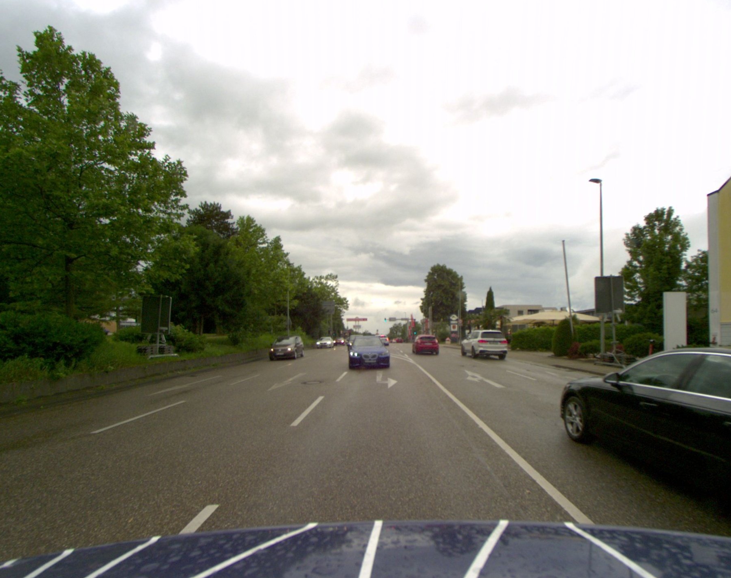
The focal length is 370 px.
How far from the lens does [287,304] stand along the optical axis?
4581cm

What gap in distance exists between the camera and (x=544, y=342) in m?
29.0

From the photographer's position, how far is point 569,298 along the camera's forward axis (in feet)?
70.9

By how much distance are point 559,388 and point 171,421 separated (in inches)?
415

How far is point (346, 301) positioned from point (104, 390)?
193 ft

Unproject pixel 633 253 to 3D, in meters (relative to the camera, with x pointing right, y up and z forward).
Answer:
(23.40, 3.01, 32.02)

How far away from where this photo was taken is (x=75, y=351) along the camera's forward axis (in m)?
11.1

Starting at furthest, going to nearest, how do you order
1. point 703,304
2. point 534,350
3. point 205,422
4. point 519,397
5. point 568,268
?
point 703,304 > point 534,350 > point 568,268 > point 519,397 > point 205,422

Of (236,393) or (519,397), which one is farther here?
(236,393)

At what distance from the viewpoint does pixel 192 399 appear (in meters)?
10.1

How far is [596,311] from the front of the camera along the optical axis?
614 inches

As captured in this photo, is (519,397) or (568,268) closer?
(519,397)

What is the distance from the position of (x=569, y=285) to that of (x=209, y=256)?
841 inches

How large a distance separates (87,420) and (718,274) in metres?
33.9

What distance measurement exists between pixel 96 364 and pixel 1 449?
6.31 meters

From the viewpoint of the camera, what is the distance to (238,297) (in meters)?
23.4

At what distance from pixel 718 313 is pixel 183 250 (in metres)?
32.0

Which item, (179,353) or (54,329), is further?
(179,353)

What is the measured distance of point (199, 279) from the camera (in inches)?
860

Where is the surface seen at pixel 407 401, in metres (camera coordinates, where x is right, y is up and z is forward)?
(1.04, -2.76, 8.71)

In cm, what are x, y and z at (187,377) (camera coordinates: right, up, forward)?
(-761, -384, 1585)

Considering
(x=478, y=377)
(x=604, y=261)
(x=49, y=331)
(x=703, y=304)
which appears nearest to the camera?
(x=49, y=331)

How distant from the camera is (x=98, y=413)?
886 cm
